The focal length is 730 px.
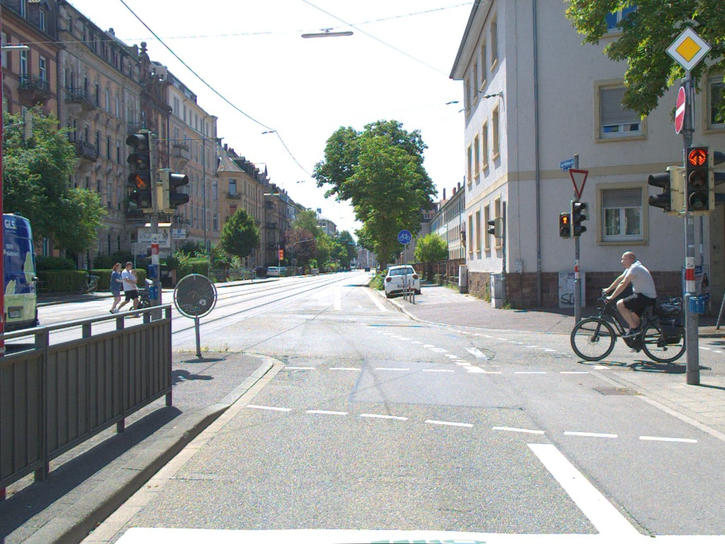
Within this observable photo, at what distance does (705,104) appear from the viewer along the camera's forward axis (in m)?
20.8

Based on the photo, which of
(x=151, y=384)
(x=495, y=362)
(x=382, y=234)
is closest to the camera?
(x=151, y=384)

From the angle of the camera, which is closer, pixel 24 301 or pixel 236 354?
pixel 236 354

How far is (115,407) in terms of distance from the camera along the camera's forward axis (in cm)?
616

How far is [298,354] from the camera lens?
40.7ft

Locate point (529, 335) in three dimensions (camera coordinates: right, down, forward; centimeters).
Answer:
(386, 139, 1675)

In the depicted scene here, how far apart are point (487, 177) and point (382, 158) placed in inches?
1021

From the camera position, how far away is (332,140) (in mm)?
62508

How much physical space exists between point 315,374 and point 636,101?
9.92m

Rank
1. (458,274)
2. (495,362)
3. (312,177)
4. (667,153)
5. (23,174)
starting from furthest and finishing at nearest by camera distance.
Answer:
(312,177)
(458,274)
(23,174)
(667,153)
(495,362)

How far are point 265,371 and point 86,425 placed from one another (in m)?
5.17

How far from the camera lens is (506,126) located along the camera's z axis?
2317 cm

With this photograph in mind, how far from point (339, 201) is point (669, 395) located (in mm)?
58522

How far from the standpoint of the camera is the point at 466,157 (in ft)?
114

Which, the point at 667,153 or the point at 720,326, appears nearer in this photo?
the point at 720,326

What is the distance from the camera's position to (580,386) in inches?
378

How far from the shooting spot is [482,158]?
94.6 ft

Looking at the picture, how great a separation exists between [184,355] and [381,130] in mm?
52183

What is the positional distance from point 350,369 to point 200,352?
264cm

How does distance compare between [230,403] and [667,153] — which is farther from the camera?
[667,153]

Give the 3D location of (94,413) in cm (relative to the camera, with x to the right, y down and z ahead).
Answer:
(-206, 103, 571)

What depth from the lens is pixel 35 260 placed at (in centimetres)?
1435

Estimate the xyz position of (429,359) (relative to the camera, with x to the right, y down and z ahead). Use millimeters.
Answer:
(1127, 1406, 12285)
